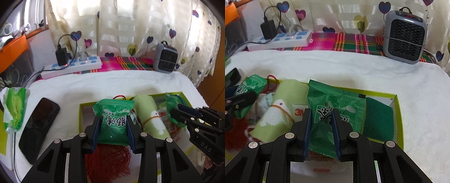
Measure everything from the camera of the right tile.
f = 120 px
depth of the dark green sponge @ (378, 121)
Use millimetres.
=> 137 millimetres or so.
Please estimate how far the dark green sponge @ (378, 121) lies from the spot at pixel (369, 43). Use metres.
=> I get 0.297 metres.
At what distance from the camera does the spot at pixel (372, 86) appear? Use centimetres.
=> It's about 22.6 centimetres away.
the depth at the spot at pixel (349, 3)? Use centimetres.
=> 31.4 centimetres, roughly.
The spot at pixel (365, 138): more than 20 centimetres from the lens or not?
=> No
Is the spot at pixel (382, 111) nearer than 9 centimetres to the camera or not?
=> No
